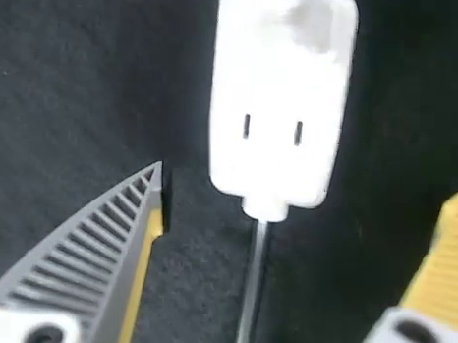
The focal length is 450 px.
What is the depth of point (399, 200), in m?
0.123
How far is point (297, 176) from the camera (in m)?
0.112
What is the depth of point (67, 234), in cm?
9.6
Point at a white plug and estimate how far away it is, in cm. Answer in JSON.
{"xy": [283, 44], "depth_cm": 10.0}
